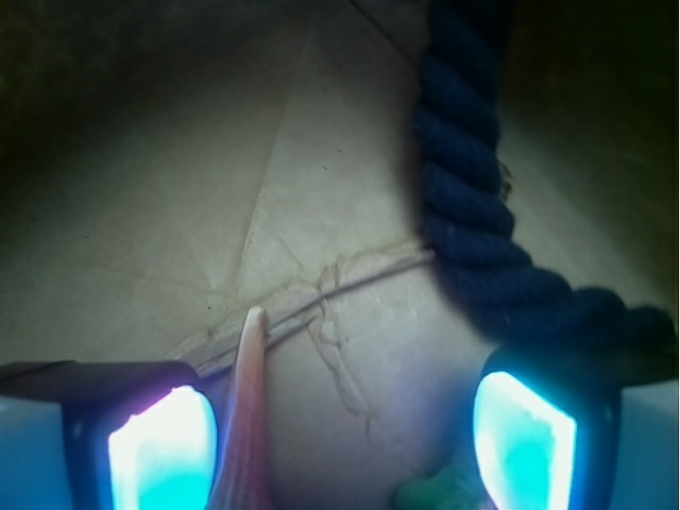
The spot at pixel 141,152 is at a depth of 10 centimeters.
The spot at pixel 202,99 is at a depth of 11 centimeters.
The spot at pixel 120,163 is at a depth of 10 centimeters.
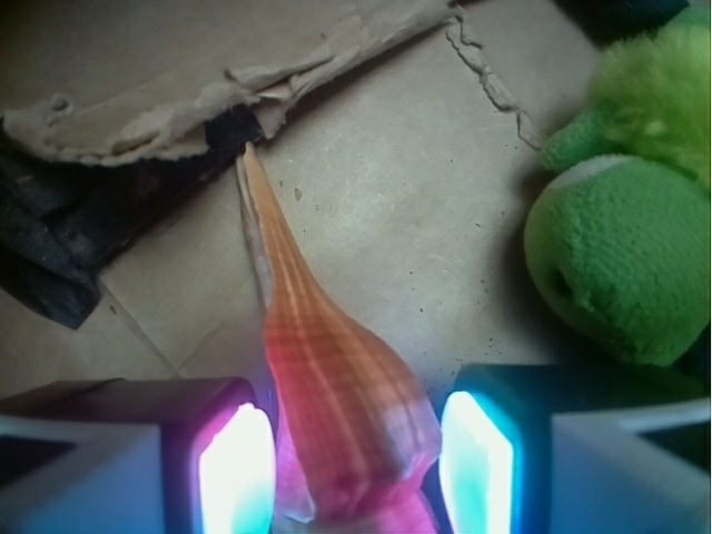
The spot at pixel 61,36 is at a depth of 9 centimeters.
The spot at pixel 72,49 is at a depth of 9 centimeters.
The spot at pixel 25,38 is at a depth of 9 centimeters.
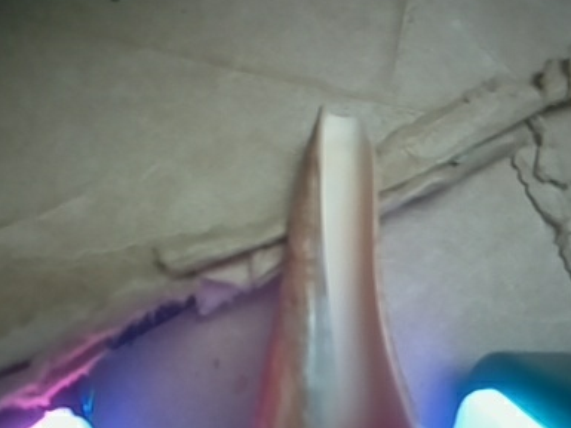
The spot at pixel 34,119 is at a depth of 7 centimeters.
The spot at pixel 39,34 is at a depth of 7 centimeters.
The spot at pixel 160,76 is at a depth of 7 centimeters.
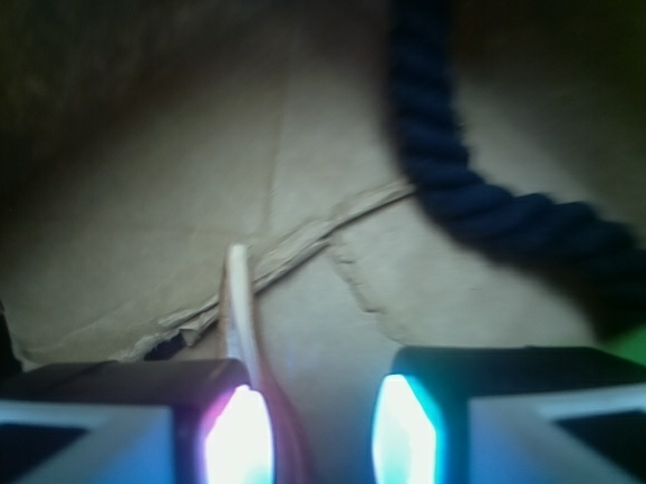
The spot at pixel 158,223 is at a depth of 12 centimeters.
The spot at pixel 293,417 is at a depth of 10 centimeters.
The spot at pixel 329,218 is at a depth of 12 centimeters.
